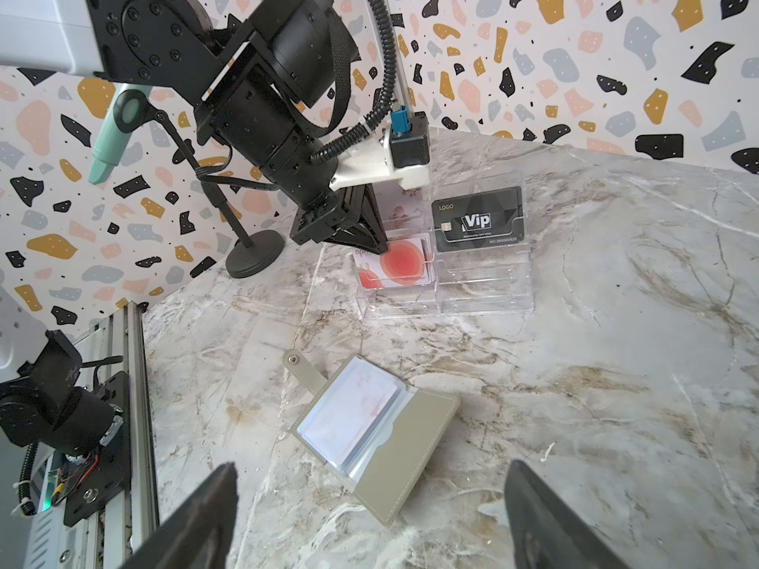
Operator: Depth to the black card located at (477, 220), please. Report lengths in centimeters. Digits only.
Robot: 37.0
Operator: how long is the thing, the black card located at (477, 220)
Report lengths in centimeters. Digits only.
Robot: 9.2
